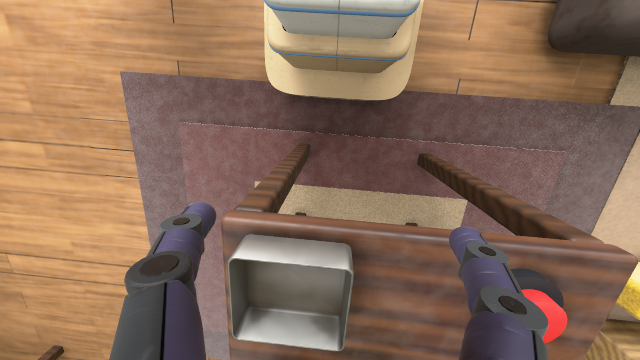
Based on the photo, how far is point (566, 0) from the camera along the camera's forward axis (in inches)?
31.10

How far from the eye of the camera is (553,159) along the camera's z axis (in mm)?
1008

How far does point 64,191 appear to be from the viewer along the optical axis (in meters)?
1.255

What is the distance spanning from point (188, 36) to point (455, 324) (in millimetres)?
1291

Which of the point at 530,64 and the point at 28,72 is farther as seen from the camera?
the point at 28,72

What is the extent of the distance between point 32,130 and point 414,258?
70.89 inches

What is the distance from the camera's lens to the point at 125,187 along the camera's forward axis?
1.223m

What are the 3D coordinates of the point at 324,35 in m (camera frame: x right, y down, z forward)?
(0.010, -0.328, 0.533)

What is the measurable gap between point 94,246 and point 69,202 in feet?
0.914

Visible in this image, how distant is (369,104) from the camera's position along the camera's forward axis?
100.1 cm

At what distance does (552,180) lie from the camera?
103.5cm

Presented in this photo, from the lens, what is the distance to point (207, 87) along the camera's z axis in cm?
102.6

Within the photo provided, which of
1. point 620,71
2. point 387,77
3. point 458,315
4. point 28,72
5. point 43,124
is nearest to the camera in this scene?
point 458,315

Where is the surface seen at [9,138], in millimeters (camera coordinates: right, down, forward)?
(-1566, -209, 1184)

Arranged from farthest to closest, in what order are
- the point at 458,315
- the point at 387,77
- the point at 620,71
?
the point at 620,71
the point at 387,77
the point at 458,315

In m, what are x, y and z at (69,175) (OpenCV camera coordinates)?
(-1.306, -0.023, 1.224)

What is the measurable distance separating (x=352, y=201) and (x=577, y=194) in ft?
3.297

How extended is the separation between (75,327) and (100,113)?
149.3cm

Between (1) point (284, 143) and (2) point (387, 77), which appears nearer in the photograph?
(2) point (387, 77)

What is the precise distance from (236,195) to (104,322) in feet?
4.458

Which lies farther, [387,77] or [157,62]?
[157,62]

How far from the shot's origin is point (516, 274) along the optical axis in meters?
0.329

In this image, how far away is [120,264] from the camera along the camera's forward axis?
137.8cm
